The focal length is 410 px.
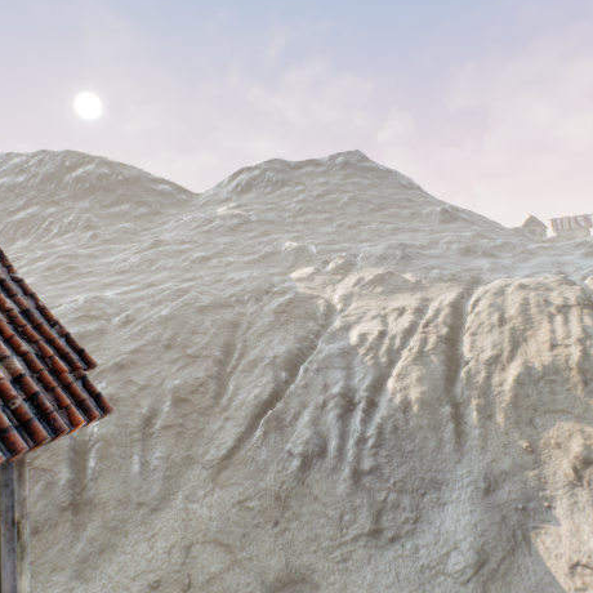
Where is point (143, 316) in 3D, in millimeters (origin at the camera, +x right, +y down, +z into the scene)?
(-14556, 1897, 38891)

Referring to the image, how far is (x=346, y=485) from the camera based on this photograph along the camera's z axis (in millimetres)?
20789

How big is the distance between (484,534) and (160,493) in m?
15.2

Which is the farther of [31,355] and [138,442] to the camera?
[138,442]

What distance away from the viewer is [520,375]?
25.3 meters

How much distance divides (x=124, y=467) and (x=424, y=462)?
15.9m

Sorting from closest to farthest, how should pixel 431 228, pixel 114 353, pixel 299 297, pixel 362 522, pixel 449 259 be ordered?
1. pixel 362 522
2. pixel 114 353
3. pixel 299 297
4. pixel 449 259
5. pixel 431 228

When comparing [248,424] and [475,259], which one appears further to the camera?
[475,259]

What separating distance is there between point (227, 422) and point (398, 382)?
36.5 feet

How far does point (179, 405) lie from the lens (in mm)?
27104

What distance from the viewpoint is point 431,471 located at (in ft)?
69.5

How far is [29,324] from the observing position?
12.9ft

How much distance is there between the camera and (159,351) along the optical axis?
33.5 m

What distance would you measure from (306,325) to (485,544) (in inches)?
855

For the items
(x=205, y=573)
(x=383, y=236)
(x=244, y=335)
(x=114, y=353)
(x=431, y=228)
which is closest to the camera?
(x=205, y=573)

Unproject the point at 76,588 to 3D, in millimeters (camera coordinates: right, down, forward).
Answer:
(-8942, 11851, 16878)

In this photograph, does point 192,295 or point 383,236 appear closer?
point 192,295

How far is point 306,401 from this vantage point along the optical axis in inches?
1037

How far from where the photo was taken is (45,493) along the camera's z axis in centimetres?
2024

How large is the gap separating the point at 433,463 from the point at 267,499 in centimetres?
862

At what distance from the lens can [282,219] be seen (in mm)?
78843

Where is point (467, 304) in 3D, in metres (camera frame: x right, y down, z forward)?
(15.46, 0.75, 37.94)

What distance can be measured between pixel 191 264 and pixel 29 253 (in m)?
33.0
